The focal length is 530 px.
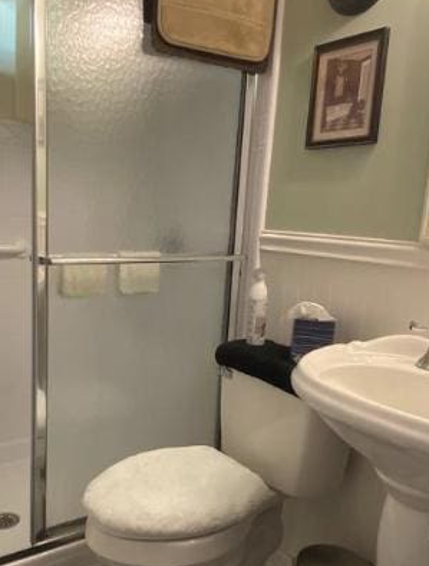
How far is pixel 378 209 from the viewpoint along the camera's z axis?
1491mm

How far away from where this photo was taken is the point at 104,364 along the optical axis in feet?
5.57

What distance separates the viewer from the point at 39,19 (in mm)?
1378

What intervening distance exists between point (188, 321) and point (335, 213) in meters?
0.63

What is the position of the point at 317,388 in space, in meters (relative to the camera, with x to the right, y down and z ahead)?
(0.20, 0.21, 1.07)

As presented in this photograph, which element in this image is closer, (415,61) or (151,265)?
(415,61)

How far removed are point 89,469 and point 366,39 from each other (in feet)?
5.03

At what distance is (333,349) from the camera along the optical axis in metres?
1.31

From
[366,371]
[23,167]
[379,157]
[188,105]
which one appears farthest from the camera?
[23,167]

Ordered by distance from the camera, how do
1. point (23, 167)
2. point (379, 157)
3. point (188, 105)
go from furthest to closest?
point (23, 167) > point (188, 105) > point (379, 157)

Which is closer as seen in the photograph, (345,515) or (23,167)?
(345,515)

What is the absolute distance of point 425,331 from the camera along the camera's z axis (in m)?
1.37

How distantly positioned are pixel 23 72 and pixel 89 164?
0.69m

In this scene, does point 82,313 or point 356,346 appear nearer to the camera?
point 356,346

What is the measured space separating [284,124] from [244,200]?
29 centimetres

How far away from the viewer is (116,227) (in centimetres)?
165

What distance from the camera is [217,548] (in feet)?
4.28

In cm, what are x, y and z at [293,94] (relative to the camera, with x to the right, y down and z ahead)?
(25, -60, 171)

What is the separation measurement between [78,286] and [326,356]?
76 centimetres

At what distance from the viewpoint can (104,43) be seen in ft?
5.04

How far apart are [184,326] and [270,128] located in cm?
74

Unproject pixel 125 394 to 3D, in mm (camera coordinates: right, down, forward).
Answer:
(-302, 375, 1768)

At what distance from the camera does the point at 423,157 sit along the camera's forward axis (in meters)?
1.38
